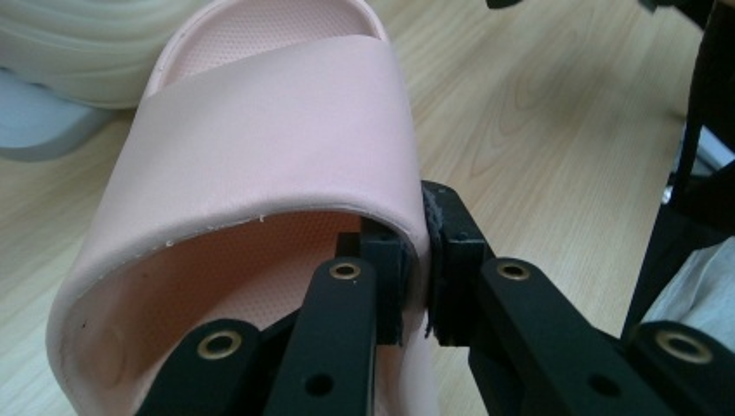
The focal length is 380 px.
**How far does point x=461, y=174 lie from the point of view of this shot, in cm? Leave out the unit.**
23.5

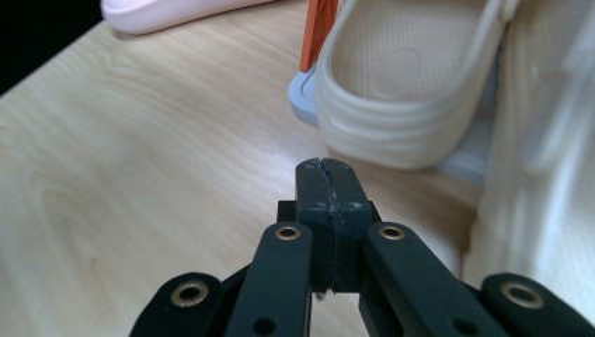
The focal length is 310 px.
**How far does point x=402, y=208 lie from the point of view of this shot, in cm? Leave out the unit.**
17.3

